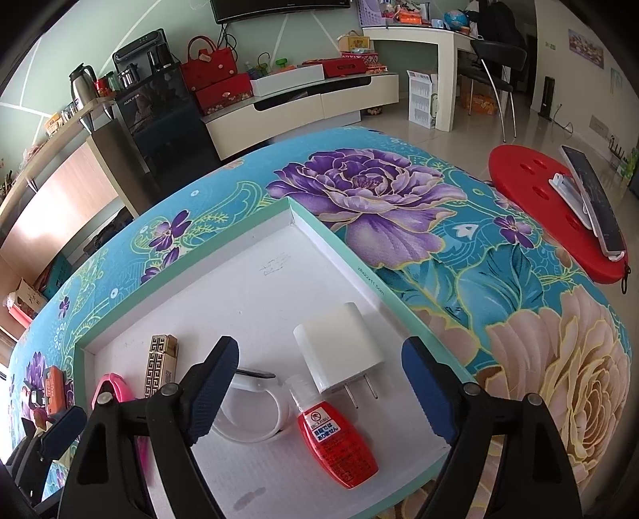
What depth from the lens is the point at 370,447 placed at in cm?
11.5

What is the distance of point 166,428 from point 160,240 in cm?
27.3

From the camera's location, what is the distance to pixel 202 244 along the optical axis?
0.199m

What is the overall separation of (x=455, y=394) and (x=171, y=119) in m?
1.242

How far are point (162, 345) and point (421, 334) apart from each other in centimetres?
18.5

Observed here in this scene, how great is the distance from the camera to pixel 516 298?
14.3cm

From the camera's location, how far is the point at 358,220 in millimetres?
221

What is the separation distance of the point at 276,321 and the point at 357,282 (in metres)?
0.065

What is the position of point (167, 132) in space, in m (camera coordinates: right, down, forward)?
(-0.680, -0.642, 0.815)

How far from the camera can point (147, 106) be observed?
2.194 feet

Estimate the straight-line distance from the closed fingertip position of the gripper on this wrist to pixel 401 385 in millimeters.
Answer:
60

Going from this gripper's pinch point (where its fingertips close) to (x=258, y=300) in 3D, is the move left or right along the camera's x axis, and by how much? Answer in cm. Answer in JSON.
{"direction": "left", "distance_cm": 4.8}

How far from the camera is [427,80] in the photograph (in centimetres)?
101.7

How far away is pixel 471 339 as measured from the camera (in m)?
0.136

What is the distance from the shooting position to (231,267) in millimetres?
213

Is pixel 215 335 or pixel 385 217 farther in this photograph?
pixel 385 217

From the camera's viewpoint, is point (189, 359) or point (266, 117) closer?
point (189, 359)

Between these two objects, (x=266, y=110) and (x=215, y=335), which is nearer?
(x=215, y=335)

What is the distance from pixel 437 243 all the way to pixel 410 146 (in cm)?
20.3

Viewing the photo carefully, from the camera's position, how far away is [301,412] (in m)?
0.121

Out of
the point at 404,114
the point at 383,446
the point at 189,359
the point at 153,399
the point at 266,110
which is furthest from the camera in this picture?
the point at 404,114

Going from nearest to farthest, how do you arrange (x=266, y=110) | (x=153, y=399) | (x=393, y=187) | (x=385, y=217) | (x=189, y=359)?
(x=153, y=399), (x=189, y=359), (x=385, y=217), (x=393, y=187), (x=266, y=110)

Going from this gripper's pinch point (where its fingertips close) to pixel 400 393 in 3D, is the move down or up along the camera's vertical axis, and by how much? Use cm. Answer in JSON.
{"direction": "down", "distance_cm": 3.6}

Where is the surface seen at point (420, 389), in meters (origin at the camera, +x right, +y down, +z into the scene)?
(0.042, 0.047, 0.086)

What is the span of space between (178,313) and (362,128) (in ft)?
1.298

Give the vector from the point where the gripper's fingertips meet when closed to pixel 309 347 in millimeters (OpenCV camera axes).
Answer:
(-6, 4, 3)

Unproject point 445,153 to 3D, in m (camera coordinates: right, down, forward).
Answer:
(0.694, -0.659, 1.089)
